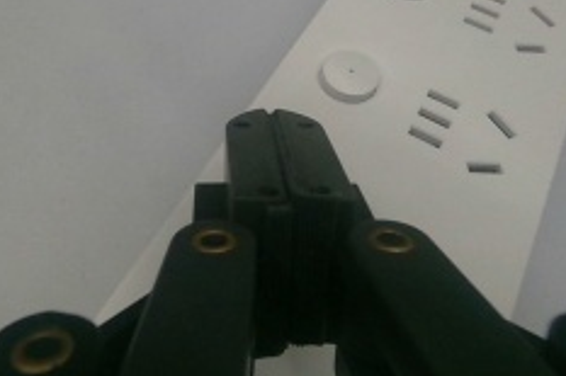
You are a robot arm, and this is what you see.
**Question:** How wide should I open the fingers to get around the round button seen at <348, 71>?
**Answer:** 1.5 cm

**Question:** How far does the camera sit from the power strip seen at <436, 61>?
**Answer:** 13.4 cm

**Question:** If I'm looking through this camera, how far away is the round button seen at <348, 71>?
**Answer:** 12.9 cm

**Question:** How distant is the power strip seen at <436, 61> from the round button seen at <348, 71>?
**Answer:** 2.4 cm

